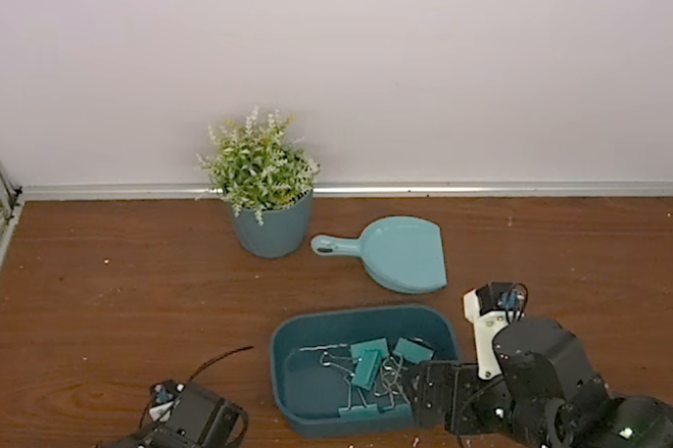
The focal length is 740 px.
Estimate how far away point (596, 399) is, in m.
0.599
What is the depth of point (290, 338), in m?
0.985
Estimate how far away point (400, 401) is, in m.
0.978
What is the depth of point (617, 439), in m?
0.559
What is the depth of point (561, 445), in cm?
58.0
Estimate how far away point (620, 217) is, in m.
1.205
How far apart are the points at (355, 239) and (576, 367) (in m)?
0.582
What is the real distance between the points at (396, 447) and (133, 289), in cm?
46.1
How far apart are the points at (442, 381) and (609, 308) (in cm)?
50.0
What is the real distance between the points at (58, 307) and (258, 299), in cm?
29.9
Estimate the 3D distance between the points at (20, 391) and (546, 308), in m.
0.756
